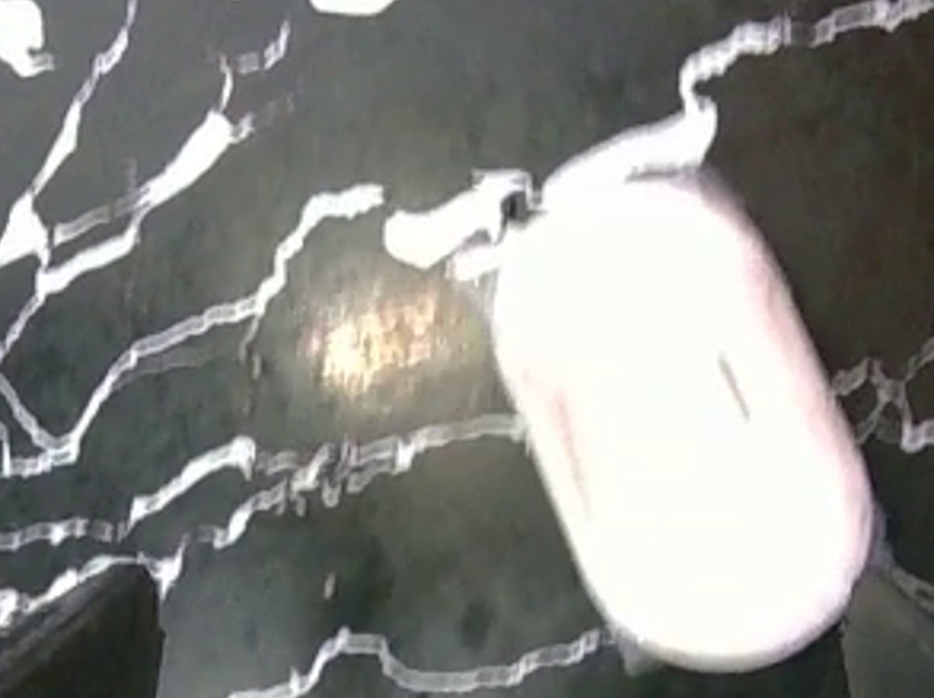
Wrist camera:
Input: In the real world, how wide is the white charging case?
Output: 4.0cm
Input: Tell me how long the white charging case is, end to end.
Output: 6.8cm
